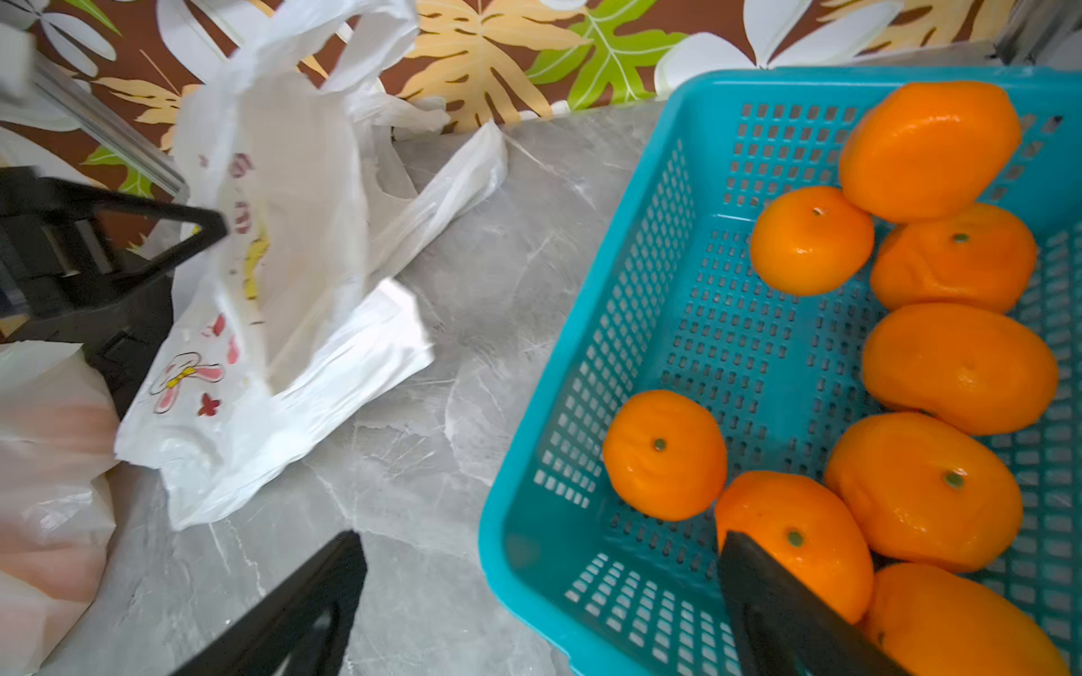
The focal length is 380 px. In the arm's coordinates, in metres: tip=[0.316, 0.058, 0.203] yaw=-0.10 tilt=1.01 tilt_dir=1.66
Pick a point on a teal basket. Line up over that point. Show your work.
Teal basket: pixel (678, 322)
Spot straight below the gripper: (614, 565)
Offset right in the image ≈ 0.063 m
Offset up in the image ≈ 0.163 m
Image right, in the arm's axes = (cos(yaw), sin(yaw)) = (cos(-0.10), sin(-0.10)) = (0.995, -0.100)
Image up, in the arm's axes = (-sin(yaw), cos(yaw)) = (0.100, 0.995)
Move = offset right × image right + offset up × image up = 0.063 × (0.995, -0.100) + 0.163 × (0.100, 0.995) = (0.079, 0.156) m
New position = tip + move = (0.316, 0.058) + (0.079, 0.156) = (0.395, 0.214) m
Length of the move = √(0.079² + 0.156²) = 0.175 m
Already lined up (within 0.02 m)? 0.175 ≥ 0.02, so no
